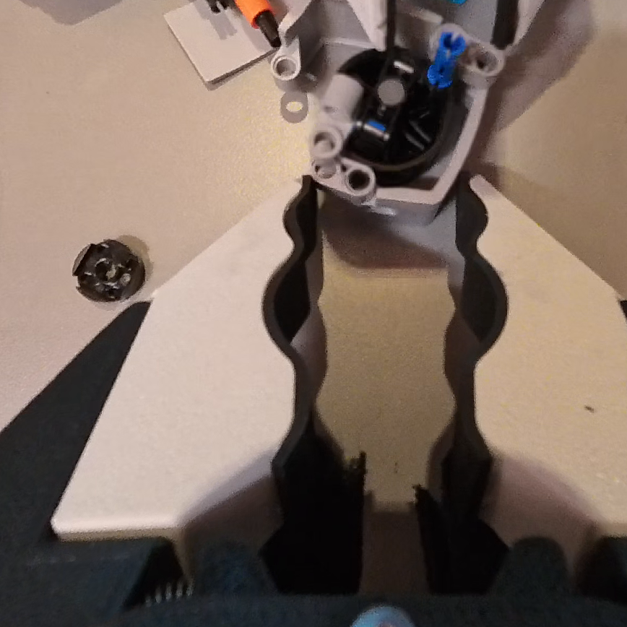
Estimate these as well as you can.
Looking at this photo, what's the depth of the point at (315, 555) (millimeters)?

149 mm

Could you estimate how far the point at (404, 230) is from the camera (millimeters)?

150 mm

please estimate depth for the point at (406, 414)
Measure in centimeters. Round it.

15 cm

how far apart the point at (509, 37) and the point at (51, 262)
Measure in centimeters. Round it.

13 cm

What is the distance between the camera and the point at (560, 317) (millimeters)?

86 mm

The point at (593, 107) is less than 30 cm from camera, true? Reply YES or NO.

YES

